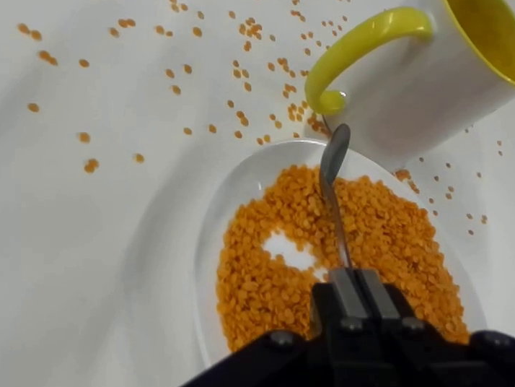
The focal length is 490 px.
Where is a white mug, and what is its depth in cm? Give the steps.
Pixel: (405, 102)
Opposite edges: (330, 126), (514, 13)
Size in the image = √((514 − 330)² + (126 − 13)²) = 216 px
True size ≈ 12.3 cm
Depth = focal length × true size / size in the image = 490 × 12.3 / 216 = 27.9 cm
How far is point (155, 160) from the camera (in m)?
0.23
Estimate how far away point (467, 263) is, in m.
0.33
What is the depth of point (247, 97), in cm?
28.1
